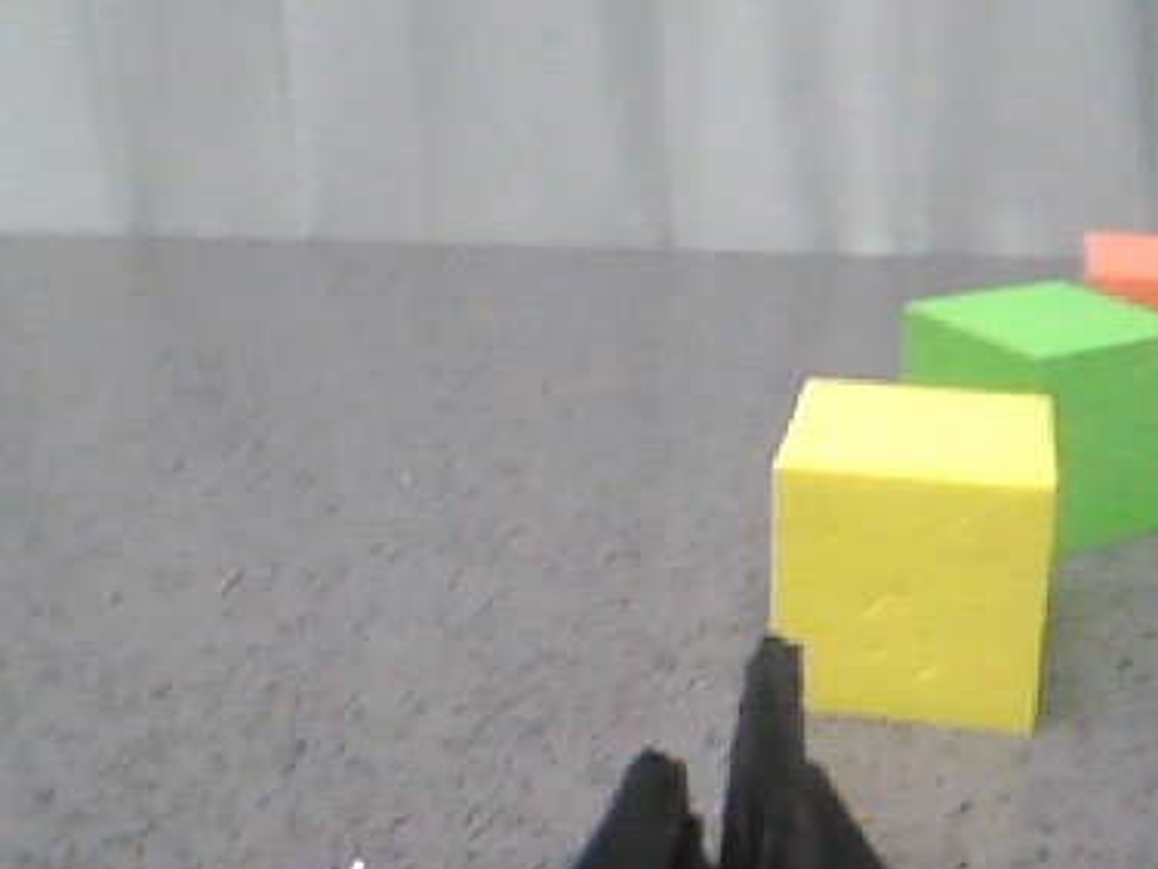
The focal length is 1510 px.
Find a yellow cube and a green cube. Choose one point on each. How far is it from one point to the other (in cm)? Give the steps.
Yellow cube: at (913, 491), depth: about 31.7 cm
Green cube: at (1113, 362), depth: about 41.0 cm
Gap across the image: about 7.5 cm
Depth gap = 41.0 - 31.7 = 9.3 cm
Total distance = sqrt(gap across the image^2 + depth gap^2) = sqrt(7.5^2 + 9.3^2) = 11.9 cm
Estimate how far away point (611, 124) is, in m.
0.747
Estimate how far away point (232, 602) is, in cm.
39.2
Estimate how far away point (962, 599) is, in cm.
32.6
